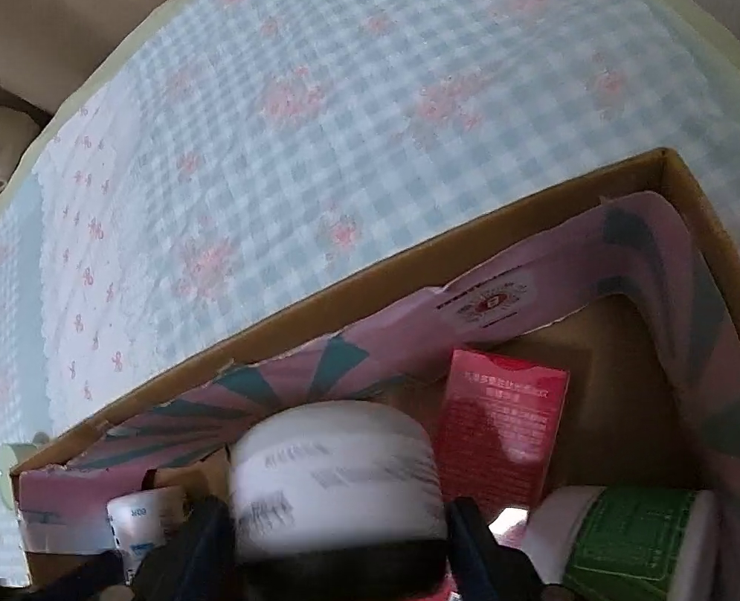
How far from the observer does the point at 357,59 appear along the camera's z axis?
25.9 cm

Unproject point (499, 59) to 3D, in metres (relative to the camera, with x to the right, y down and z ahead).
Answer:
(0.071, -0.134, 0.219)

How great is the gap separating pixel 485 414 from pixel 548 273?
0.051 metres

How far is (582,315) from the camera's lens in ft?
0.555

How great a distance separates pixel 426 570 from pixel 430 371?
0.299 feet

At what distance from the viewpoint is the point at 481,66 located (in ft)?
0.731

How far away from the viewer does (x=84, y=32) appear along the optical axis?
0.464 metres

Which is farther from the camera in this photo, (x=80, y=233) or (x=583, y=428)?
(x=80, y=233)

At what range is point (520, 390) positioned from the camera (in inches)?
5.58

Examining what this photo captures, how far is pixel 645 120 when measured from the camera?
0.590 ft

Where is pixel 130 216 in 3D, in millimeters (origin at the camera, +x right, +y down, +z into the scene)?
(-183, -73, 320)

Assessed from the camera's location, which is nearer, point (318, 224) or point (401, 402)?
point (401, 402)

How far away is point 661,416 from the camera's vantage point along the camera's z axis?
149mm

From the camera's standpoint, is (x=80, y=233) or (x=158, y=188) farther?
(x=80, y=233)

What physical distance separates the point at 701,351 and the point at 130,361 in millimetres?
315

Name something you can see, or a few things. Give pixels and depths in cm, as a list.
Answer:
- white jar [332, 486]: 9.0 cm

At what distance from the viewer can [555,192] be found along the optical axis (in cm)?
9.4
